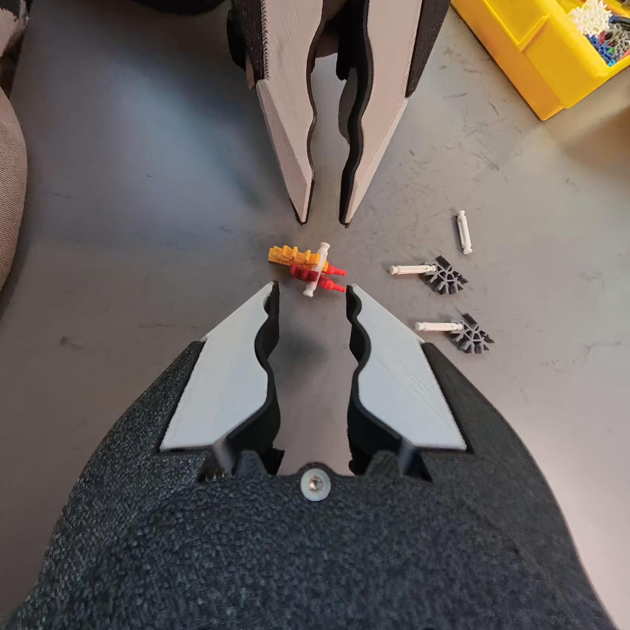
is the grey bench at column 136, row 238 closer than 70 mm to the camera
Answer:
no
The yellow parts bin at column 545, row 58 from the grey bench at column 136, row 238, distance? [millimetres] Leave out the unit.
Answer:
331
I want the one farther from the camera, the point at column 146, row 441 or the yellow parts bin at column 545, row 58.
Answer:
yellow parts bin at column 545, row 58
Distance from the point at column 124, row 187 to the point at column 229, row 88? [millimetres] Leave out the unit.
Answer:
103
Which one is farther, camera-wise: the point at column 607, row 76 or the point at column 5, row 326?
Answer:
point at column 607, row 76
I'd like the distance from the camera to the point at column 223, row 121. [millimetres] Leave out the unit.
Answer:
182
How far does the point at column 124, row 187 lie from the point of view of this shot? [millimetres] Leave out the unit.
Answer:
161
Depth reading at the point at column 229, row 88? [millimetres] Leave out the unit.
Answer:
187
